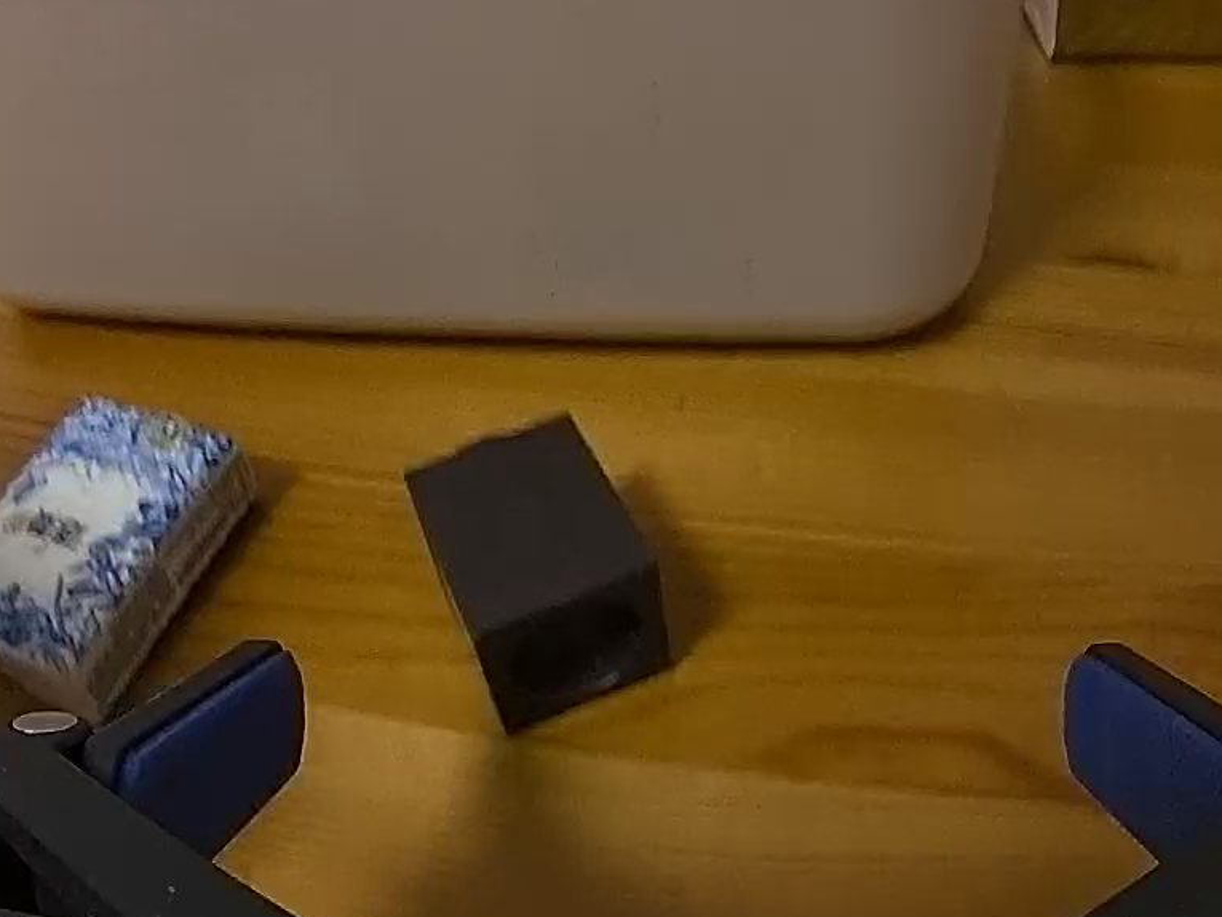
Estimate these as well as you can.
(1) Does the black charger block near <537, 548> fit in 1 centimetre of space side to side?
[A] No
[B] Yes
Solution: A
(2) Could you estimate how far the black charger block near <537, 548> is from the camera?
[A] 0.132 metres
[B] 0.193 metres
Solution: B
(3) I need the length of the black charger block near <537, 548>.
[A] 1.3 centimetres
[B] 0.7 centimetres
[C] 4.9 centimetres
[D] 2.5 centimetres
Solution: C
